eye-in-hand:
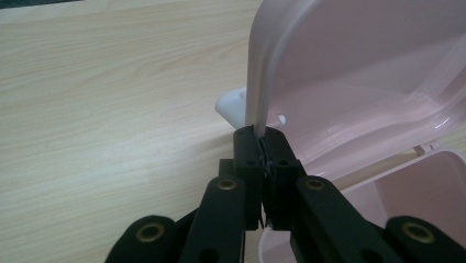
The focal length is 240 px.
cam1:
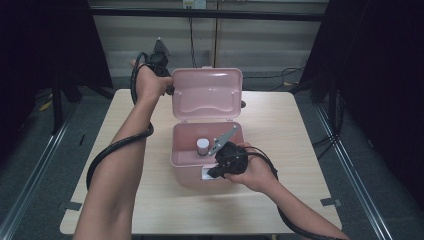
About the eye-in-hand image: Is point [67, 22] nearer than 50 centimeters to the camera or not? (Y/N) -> Y.
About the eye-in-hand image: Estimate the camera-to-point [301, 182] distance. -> 7.4 centimeters.
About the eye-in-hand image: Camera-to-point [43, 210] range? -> 26.4 centimeters.
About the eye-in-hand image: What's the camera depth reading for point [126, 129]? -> 29.3 centimeters.
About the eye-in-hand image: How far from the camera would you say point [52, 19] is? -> 29.7 centimeters.
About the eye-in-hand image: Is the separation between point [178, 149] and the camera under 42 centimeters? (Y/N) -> Y.
